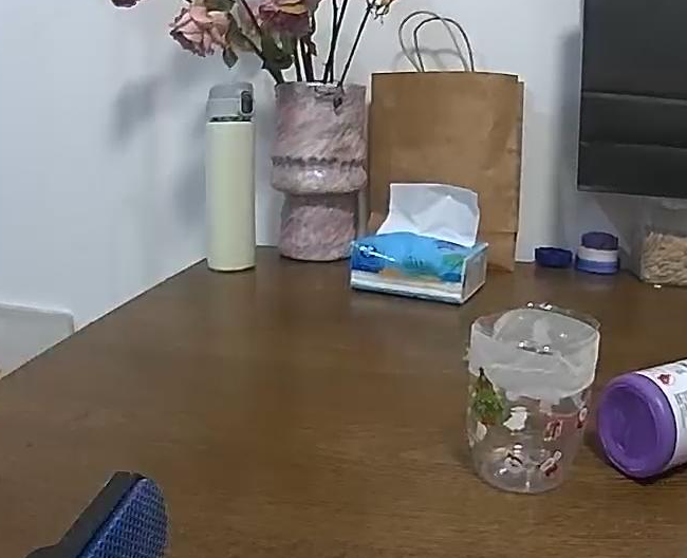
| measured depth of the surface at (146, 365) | 529 millimeters |
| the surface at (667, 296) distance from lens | 749 millimeters |
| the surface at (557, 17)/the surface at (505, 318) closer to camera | The surface at (505, 318) |
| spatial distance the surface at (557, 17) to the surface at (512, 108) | 159 millimeters |
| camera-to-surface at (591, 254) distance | 863 millimeters |
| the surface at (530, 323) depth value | 362 millimeters |
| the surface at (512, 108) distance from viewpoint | 839 millimeters |
